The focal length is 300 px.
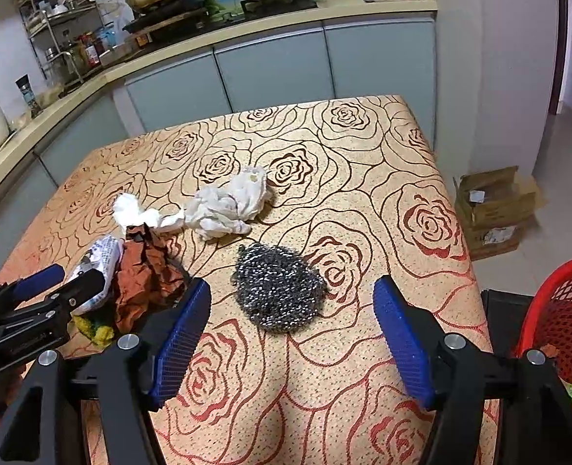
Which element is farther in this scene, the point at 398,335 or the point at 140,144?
the point at 140,144

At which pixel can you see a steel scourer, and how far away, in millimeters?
(277, 285), 190 millimeters

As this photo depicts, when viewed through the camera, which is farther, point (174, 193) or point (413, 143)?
point (174, 193)

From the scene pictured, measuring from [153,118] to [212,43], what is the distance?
373 mm

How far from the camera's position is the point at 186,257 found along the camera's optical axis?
0.906ft

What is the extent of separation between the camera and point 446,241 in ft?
0.73

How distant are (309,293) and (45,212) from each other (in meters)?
0.53

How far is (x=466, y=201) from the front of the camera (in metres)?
0.84

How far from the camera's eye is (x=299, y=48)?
0.82 m

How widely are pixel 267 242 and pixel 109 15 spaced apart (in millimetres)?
1624

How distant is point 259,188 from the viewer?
27.4cm

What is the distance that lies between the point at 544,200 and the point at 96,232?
116.5 cm

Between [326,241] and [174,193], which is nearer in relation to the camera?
[326,241]

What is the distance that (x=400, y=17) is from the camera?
0.72 meters

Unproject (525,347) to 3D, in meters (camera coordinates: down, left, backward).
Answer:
(0.084, -0.163, -0.146)

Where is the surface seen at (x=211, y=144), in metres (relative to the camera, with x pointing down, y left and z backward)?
(-0.130, 0.112, -0.426)

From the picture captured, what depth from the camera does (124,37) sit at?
42.28 inches

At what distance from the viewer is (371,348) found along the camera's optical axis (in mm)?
182
